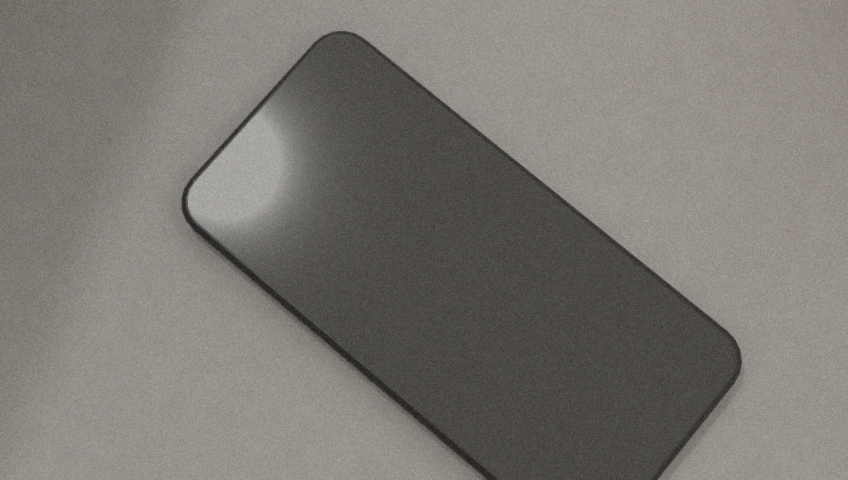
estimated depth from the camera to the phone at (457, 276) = 36 centimeters
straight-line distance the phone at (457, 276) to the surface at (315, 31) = 8 centimeters
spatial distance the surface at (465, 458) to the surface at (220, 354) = 7 centimeters
